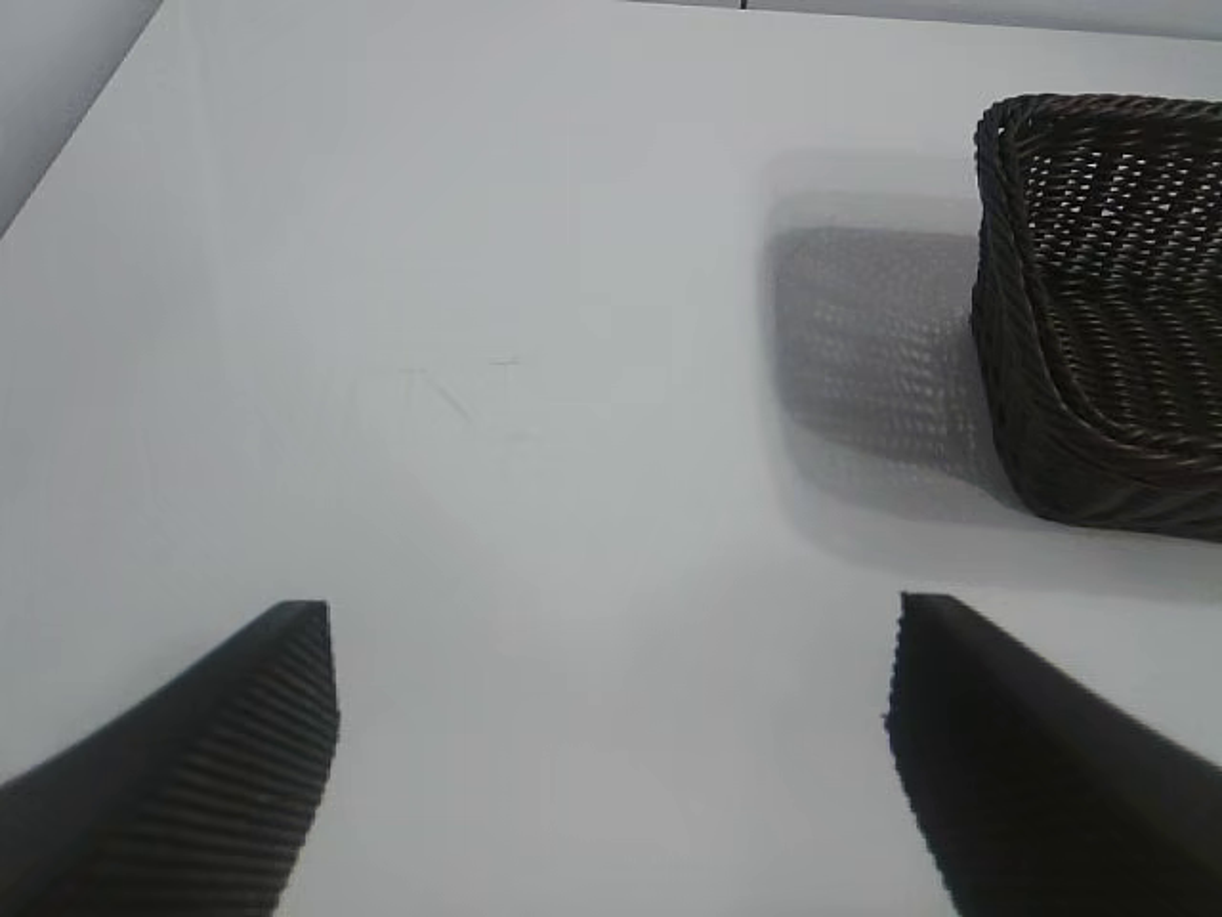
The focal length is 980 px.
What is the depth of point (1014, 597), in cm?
39.7
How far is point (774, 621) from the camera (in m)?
0.39
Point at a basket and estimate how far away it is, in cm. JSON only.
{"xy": [1096, 297], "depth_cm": 49.2}
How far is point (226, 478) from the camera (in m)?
0.41
